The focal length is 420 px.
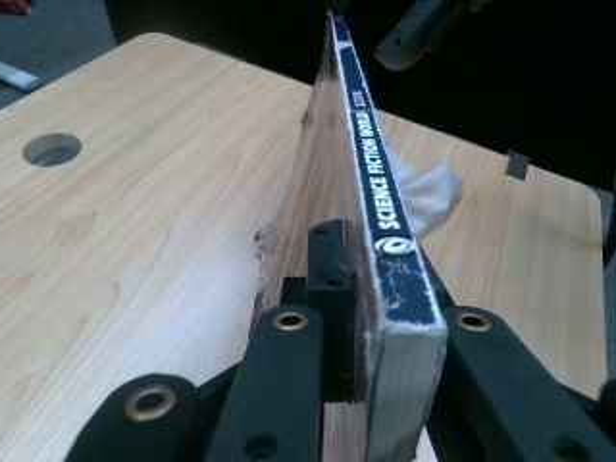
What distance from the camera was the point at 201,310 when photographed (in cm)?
30.8

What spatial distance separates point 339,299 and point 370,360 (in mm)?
20

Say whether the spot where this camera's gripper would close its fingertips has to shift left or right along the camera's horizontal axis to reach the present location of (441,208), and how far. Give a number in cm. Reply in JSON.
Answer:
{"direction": "right", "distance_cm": 11.5}

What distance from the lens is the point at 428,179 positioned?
1.303 feet

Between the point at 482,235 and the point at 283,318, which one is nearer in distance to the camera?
the point at 283,318

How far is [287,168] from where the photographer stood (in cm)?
42.2

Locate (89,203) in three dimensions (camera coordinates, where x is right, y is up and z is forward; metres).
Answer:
(-0.188, 0.024, 0.362)

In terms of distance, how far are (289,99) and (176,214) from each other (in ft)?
0.72

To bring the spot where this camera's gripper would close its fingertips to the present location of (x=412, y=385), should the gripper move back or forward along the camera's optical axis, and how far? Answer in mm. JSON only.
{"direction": "back", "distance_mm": 52}

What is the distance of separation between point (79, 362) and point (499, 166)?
442 mm

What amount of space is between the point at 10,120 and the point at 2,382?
280mm

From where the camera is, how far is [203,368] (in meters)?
0.28

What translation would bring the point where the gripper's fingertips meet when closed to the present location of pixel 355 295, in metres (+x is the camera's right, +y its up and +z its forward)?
(-0.003, -0.005, -0.035)

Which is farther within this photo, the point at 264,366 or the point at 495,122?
the point at 495,122

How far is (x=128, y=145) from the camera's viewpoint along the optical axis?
16.41 inches

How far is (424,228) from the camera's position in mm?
389

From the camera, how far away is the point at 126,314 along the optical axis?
11.79 inches

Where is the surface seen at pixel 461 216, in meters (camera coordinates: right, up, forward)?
(0.150, 0.014, 0.406)

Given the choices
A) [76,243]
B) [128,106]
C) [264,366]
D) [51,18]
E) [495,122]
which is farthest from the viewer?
[51,18]

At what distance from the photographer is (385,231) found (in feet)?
0.24

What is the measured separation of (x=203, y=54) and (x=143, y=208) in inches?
11.00

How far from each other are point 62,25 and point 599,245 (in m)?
2.09

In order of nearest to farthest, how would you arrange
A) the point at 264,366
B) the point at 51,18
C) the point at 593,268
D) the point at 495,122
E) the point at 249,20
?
the point at 264,366, the point at 593,268, the point at 495,122, the point at 249,20, the point at 51,18

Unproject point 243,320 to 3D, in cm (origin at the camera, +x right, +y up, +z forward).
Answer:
(-4.7, -6.6, 30.8)

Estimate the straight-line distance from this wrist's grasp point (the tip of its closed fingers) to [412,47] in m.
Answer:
0.13

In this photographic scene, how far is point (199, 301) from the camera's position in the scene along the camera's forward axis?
1.029 ft

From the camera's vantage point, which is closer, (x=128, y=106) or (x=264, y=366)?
(x=264, y=366)
